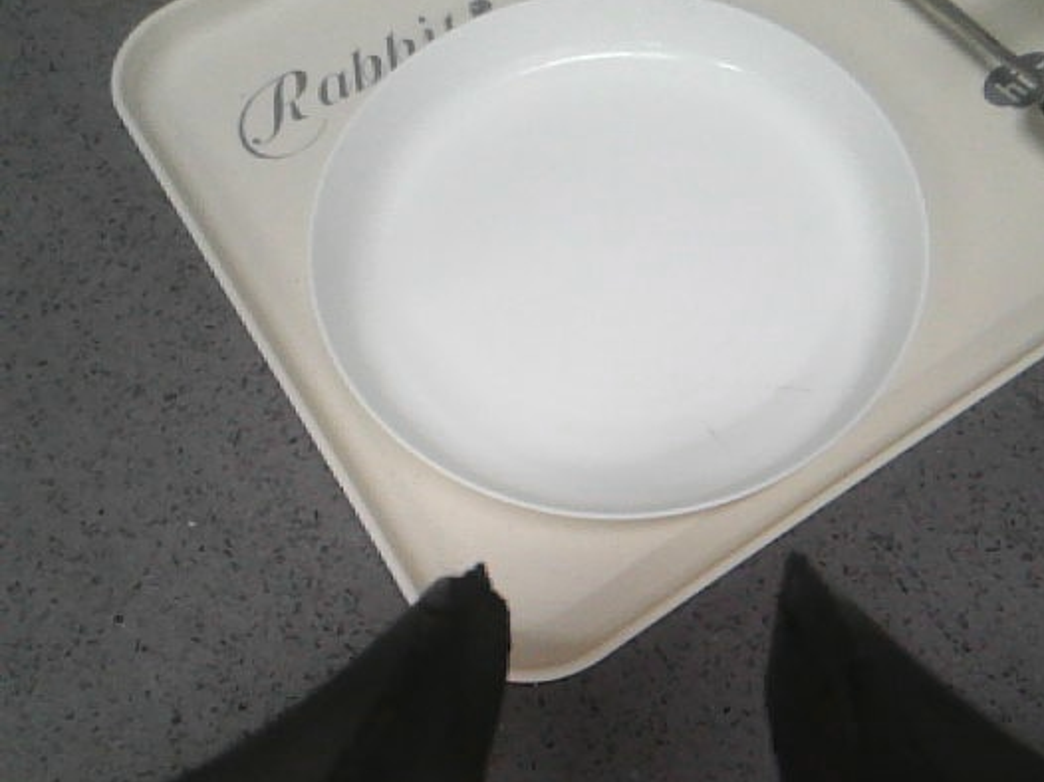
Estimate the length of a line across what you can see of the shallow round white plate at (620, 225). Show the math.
Actual span ≈ 18.5 cm
Edge pixels: (312, 255), (925, 255)
Apparent span = 925 - 312 = 613 px
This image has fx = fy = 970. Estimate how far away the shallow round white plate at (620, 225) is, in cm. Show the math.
Depth = focal length × actual span / apparent span = 970 × 18.5 / 613 = 29.3 cm
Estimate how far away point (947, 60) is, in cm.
34.2
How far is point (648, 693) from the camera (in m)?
0.259
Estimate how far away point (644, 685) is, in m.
0.260
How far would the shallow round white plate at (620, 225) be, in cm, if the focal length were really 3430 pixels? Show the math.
Depth = focal length × actual span / apparent span = 3430 × 18.5 / 613 = 103.5 cm
